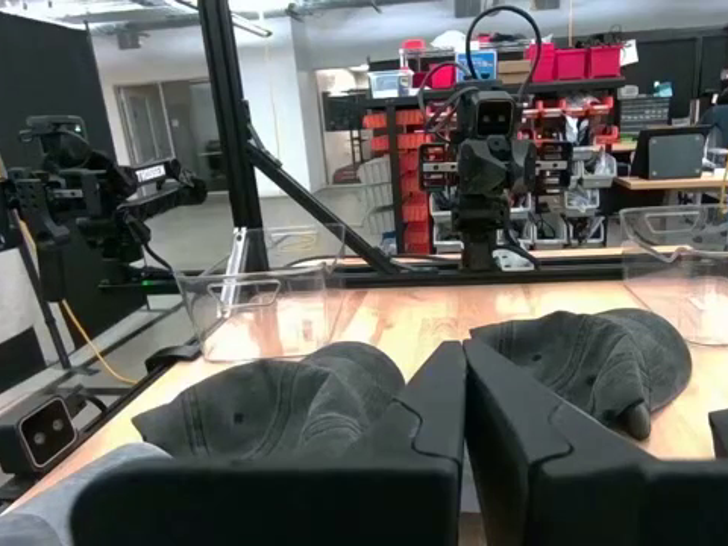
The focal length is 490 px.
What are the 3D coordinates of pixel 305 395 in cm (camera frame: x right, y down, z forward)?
(-4.7, 10.0, 40.1)

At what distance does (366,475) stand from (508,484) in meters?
0.040

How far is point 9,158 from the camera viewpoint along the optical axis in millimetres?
2338

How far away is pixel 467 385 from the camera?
8.1 centimetres

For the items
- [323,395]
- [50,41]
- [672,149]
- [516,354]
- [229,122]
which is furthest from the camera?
[50,41]

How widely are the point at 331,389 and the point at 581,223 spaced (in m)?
2.162

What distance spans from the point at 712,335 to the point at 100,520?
1.938 ft

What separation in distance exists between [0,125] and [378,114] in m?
1.815

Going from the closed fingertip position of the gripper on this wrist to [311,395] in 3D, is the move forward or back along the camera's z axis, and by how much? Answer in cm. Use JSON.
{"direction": "forward", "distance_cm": 29.1}

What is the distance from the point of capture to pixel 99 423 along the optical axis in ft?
1.549

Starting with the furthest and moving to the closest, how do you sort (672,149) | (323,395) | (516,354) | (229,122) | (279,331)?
1. (672,149)
2. (229,122)
3. (279,331)
4. (516,354)
5. (323,395)

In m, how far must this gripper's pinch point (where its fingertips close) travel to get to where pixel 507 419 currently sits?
0.042

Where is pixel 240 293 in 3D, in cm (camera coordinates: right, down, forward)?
(-14.4, 2.4, 58.6)

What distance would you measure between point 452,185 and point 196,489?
0.618m

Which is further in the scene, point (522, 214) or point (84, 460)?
point (522, 214)

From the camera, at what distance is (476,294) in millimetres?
705

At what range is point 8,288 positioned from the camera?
2.466 meters

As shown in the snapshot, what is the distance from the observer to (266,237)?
80.6 cm

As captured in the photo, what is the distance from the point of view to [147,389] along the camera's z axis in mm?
535

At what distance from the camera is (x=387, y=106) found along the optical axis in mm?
2741

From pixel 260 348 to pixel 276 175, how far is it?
28.8 cm

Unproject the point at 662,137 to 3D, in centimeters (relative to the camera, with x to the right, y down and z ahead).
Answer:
(134.0, -61.2, 203.9)

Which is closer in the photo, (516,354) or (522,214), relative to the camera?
(516,354)

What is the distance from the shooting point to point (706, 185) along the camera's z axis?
1.978m

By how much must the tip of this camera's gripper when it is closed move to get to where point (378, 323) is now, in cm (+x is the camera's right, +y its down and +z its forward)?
(0.0, 4.8, 53.2)

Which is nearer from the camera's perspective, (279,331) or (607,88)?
(279,331)

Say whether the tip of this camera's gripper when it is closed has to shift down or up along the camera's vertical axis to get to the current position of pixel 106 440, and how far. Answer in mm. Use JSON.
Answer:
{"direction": "down", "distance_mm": 131}
